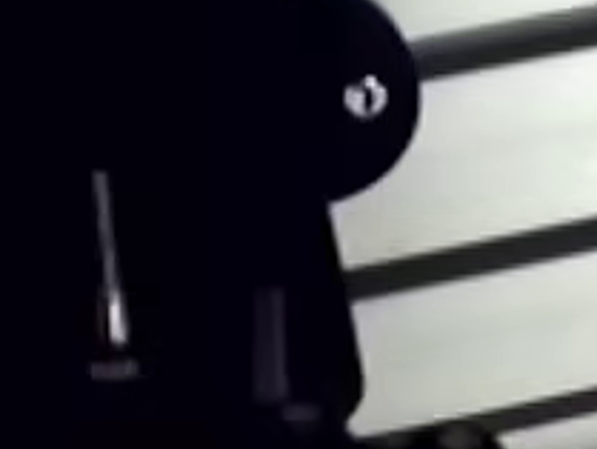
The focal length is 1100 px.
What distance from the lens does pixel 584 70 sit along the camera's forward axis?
22.1cm

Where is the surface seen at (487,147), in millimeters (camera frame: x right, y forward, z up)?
(40, 229, 16)

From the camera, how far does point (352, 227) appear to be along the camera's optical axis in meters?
0.237

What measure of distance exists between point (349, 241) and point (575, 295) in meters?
0.056

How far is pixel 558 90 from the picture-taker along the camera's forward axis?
224mm

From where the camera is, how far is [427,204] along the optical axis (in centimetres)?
23.5

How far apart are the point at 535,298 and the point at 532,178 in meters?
0.032

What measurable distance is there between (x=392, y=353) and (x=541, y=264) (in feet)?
0.133

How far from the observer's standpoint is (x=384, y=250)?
9.47 inches

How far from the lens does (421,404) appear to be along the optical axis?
0.265 meters

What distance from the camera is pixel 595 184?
235 millimetres

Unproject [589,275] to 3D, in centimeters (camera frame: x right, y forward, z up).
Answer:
(6.7, 24.8, -1.2)

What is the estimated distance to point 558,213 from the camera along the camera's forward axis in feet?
0.781

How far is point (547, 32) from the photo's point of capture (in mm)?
222

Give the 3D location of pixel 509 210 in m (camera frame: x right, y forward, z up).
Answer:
(0.046, 0.237, 0.003)

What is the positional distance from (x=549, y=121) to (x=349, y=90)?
4.7cm
